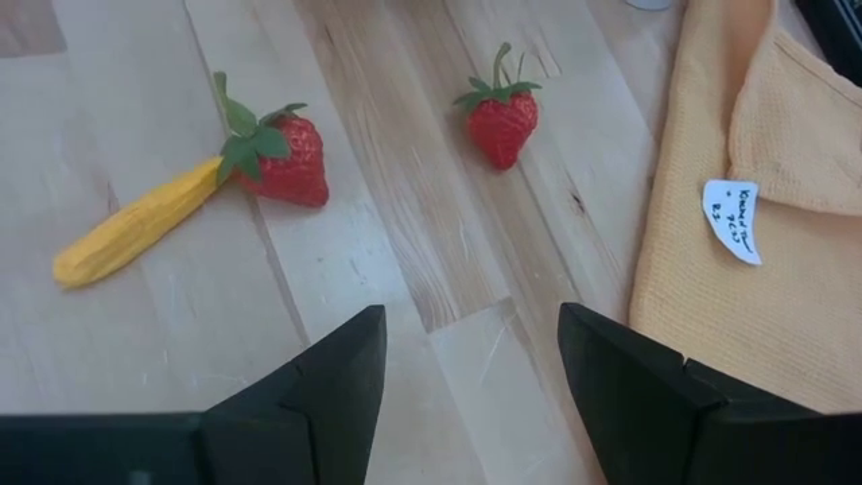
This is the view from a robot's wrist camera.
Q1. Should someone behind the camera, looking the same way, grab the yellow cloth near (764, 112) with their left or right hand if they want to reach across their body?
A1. left

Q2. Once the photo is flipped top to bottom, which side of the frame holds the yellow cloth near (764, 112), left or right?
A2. right

